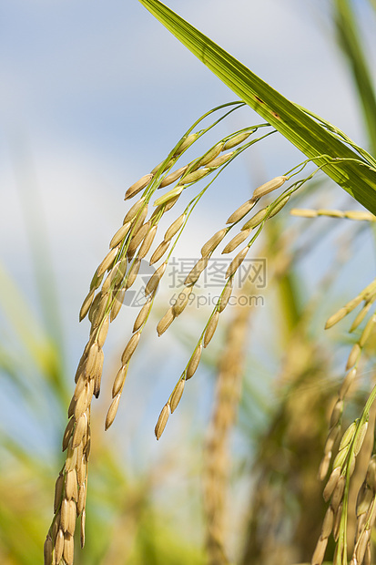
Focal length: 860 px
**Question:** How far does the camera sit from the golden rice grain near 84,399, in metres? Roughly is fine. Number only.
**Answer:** 0.19

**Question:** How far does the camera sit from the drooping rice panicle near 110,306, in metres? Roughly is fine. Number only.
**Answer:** 0.20

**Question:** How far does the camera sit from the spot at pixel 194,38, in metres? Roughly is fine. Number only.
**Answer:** 0.22

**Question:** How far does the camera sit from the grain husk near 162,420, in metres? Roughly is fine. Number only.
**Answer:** 0.20

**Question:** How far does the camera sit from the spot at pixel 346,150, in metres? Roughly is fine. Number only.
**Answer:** 0.22

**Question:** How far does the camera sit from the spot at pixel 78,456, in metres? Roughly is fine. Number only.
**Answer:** 0.19

